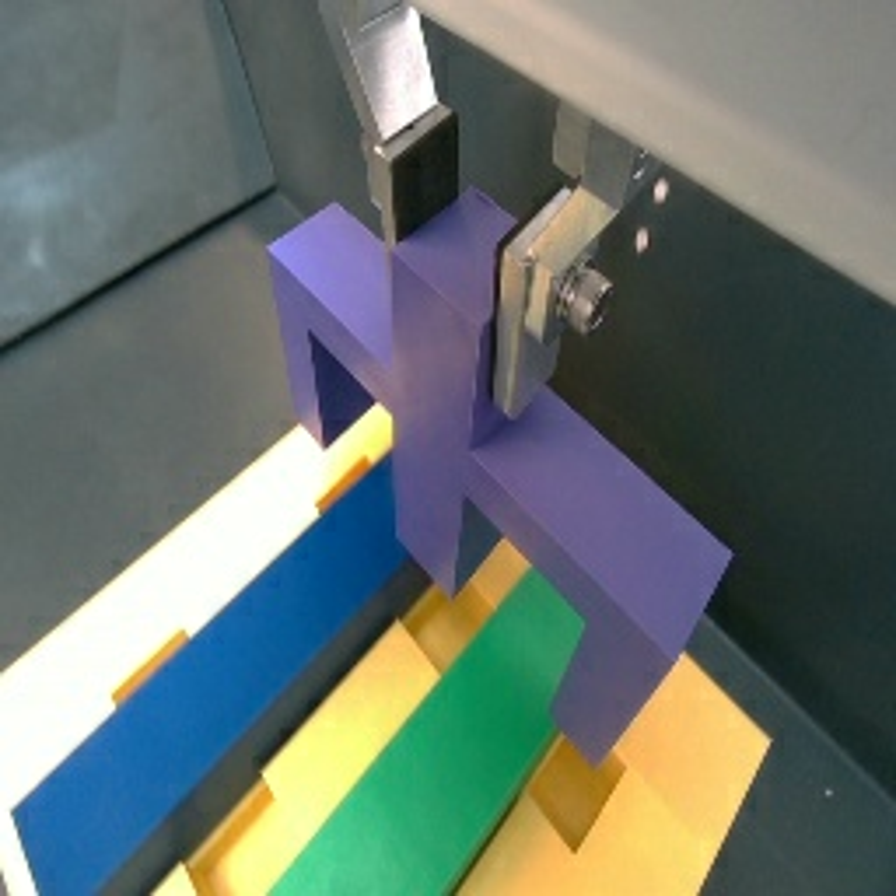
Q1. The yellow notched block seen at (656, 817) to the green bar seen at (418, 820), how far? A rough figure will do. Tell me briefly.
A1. Estimated: 9 cm.

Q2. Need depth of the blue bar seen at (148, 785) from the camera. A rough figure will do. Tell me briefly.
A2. Looks like 18 cm.

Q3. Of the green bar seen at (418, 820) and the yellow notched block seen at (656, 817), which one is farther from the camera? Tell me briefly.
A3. The yellow notched block, by depth.

